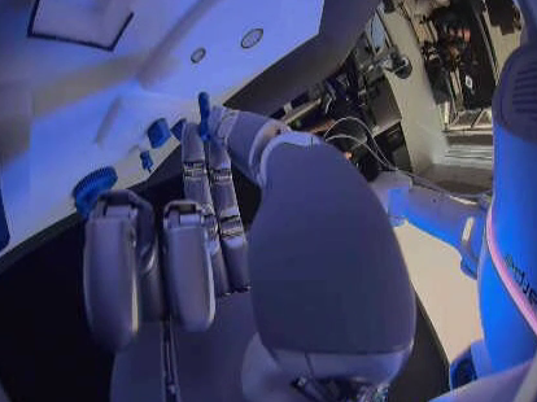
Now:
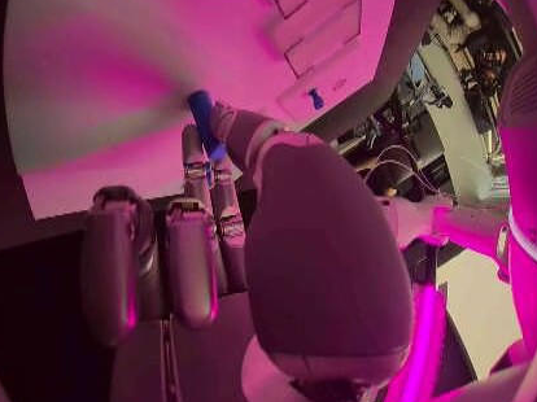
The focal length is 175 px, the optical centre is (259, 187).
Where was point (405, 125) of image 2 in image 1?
[361, 92]
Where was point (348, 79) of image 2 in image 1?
[272, 33]
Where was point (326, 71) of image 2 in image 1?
[214, 21]
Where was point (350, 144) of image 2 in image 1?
[306, 107]
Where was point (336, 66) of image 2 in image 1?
[236, 10]
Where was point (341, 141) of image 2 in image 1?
[296, 105]
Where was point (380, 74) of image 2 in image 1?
[329, 29]
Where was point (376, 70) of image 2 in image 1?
[322, 22]
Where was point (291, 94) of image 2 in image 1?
[157, 69]
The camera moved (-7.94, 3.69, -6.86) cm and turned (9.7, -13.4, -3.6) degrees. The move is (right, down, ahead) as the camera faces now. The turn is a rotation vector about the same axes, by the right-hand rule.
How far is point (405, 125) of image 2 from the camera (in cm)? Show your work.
Same point in image 1: (361, 92)
Lens distortion: too large to triangulate
Depth by eye ≈ 54.1 cm
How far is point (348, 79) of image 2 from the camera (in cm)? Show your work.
Same point in image 1: (272, 33)
Lens distortion: too large to triangulate
Depth by eye ≈ 22.7 cm
